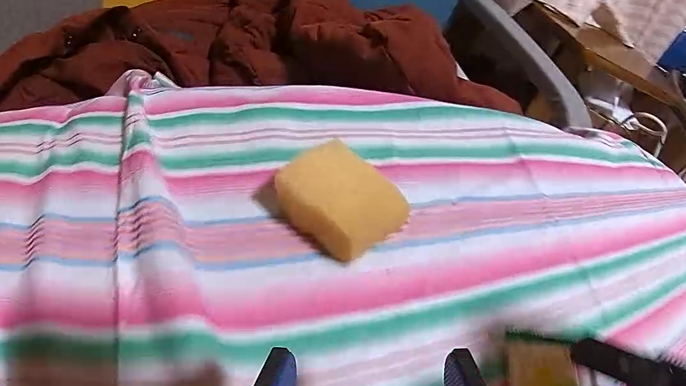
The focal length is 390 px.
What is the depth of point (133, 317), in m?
0.173
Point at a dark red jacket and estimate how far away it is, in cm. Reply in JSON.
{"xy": [251, 43], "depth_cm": 50.2}
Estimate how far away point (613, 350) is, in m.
0.162
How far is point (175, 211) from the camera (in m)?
0.208
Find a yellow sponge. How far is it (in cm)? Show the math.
Location: (342, 197)
Edge pixels: (290, 161), (385, 240)
Size in the image = sqrt((385 - 290)^2 + (240 - 161)^2) = 124 px
Real size: about 7.4 cm
Distance from the camera = focal length * real size / size in the image = 390 * 7.4 / 124 = 23.3 cm
